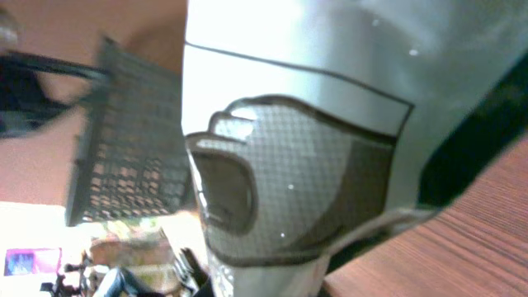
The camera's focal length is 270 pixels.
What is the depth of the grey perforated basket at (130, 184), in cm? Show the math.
Actual size ≈ 34.6 cm
Edge pixels: (124, 218), (146, 63)
Size in the image = sqrt((146 - 124)^2 + (218 - 63)^2) = 157 px
Depth = focal length * actual size / size in the image = 270 * 34.6 / 157 = 59.5 cm
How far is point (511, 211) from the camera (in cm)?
21.6
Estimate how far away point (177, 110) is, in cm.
62.5
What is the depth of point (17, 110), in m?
0.218
